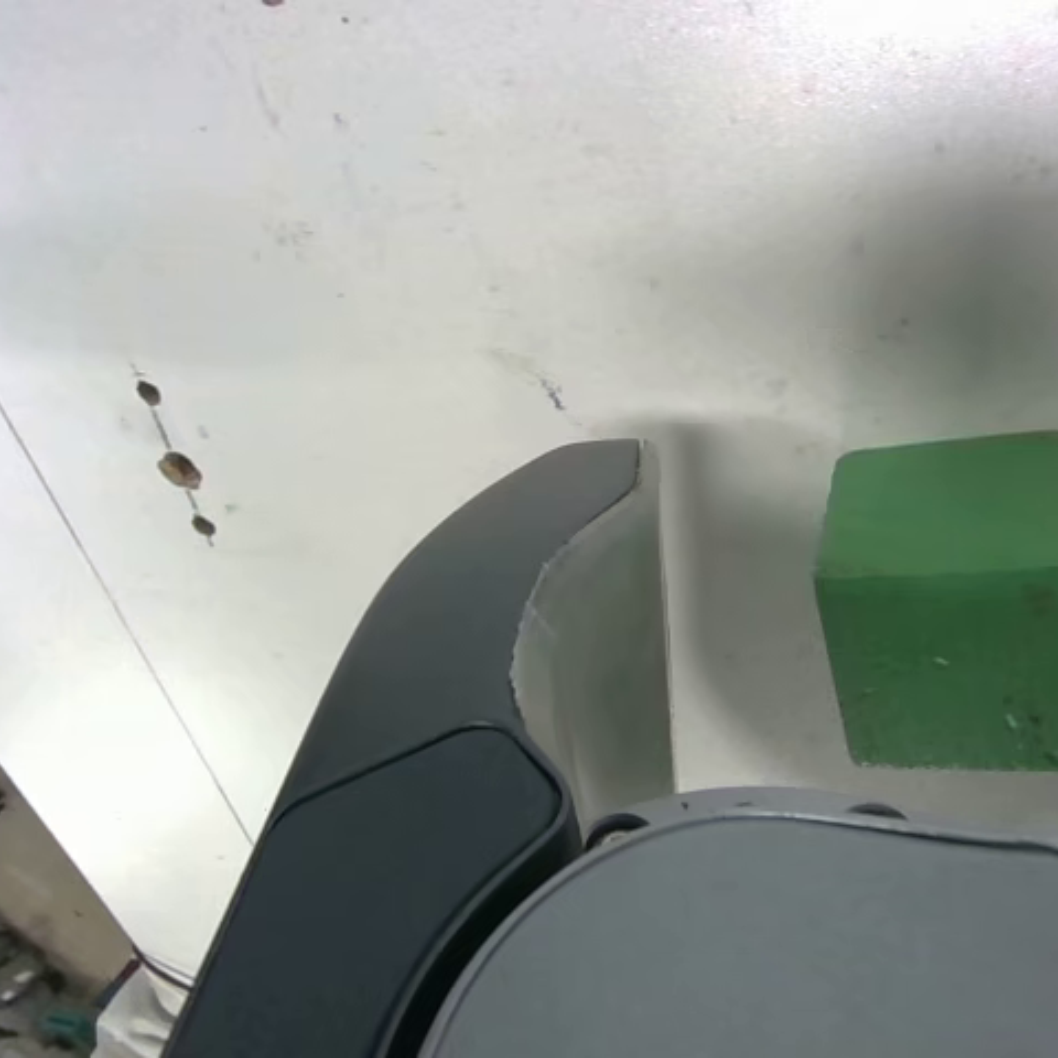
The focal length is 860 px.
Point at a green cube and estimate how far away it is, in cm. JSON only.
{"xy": [962, 594], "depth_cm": 12.0}
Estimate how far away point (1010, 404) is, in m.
0.145
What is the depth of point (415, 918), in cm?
6.1
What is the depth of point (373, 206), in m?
0.157
